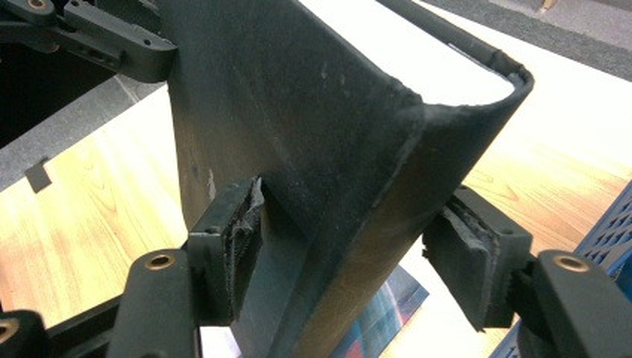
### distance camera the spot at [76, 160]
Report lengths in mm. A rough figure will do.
394 millimeters

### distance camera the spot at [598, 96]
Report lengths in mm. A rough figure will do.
323 millimeters

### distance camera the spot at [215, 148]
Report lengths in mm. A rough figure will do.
135 millimeters

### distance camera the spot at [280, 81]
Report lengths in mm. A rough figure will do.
73 millimeters

